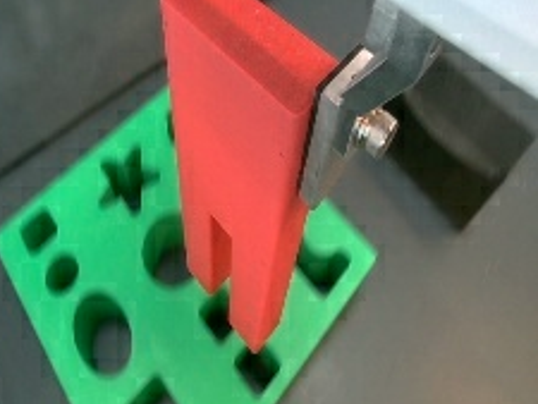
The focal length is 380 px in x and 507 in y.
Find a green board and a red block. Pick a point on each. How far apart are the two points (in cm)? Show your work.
Green board: at (94, 252), depth ≈ 30.8 cm
Red block: at (242, 82), depth ≈ 12.0 cm
Gap in the image plane ≈ 13.0 cm
Depth gap = 30.8 - 12.0 = 18.8 cm
Straight-line distance = √(gap in the image plane² + depth gap²) = √(13.0² + 18.8²) = 22.9 cm
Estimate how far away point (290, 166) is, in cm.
12.2
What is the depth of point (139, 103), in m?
0.437
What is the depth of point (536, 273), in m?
0.352
